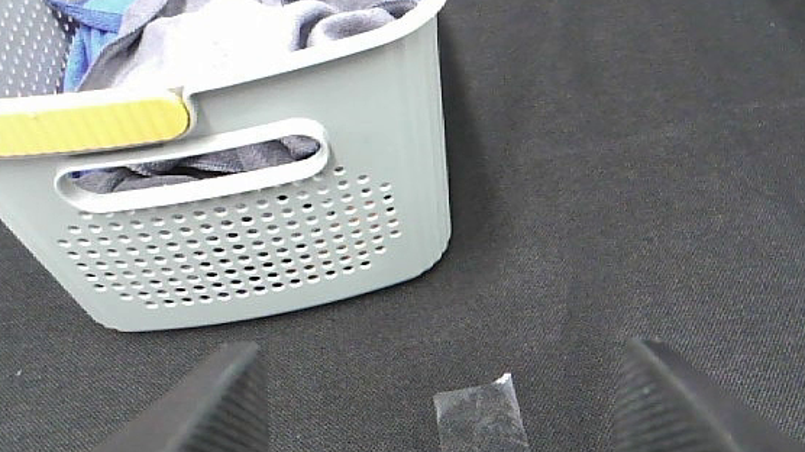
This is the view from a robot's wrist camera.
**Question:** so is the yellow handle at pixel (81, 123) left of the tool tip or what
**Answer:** yep

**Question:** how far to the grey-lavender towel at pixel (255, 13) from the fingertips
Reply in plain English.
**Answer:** Measured from the fingertips, the grey-lavender towel at pixel (255, 13) is 367 millimeters away.

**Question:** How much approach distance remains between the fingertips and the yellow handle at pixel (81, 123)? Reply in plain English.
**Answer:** The fingertips would draw level with the yellow handle at pixel (81, 123) after a forward move of 176 millimeters.

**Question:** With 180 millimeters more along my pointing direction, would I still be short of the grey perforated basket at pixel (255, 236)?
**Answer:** yep

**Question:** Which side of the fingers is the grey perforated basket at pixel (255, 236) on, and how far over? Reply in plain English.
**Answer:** The horizontal offset in the image from the tool tip to the grey perforated basket at pixel (255, 236) is 90 millimeters left.

